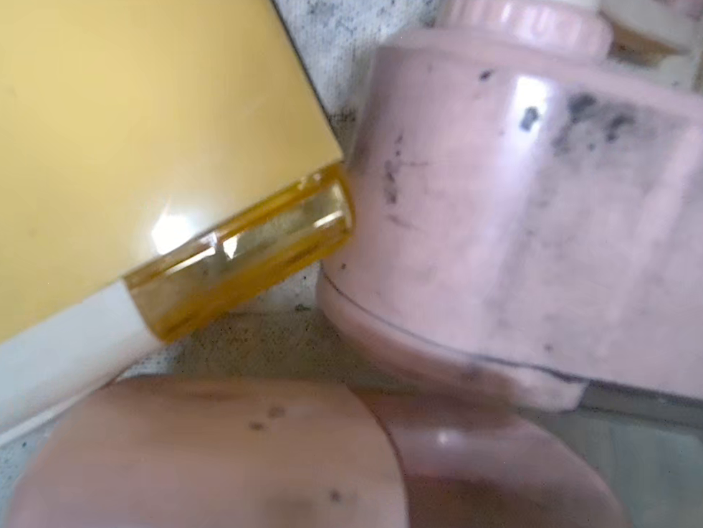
From where the picture was taken, point [524, 305] is about 82 mm away.
The camera is separated from point [26, 214] by 62 mm.
The estimated depth of point [44, 255] from the camera is 63 mm.
The camera sees point [583, 17] at a depth of 83 mm.
